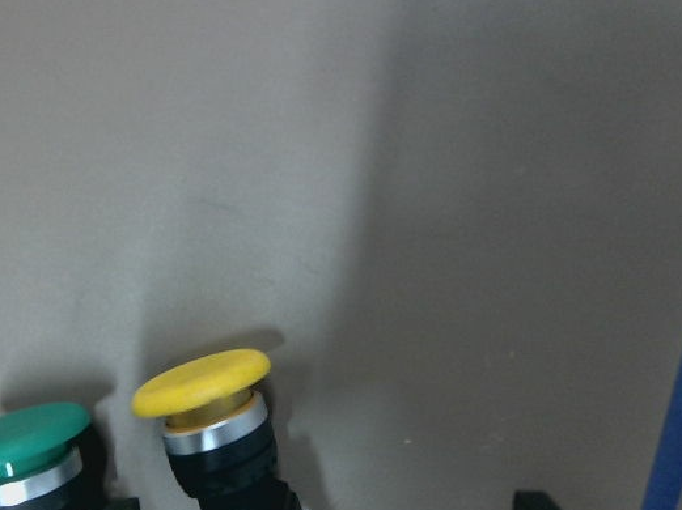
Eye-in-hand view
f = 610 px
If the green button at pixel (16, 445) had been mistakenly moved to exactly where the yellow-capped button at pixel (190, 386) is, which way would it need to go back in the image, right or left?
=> Left.
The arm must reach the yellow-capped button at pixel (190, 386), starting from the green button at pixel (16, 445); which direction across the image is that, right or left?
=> Right.
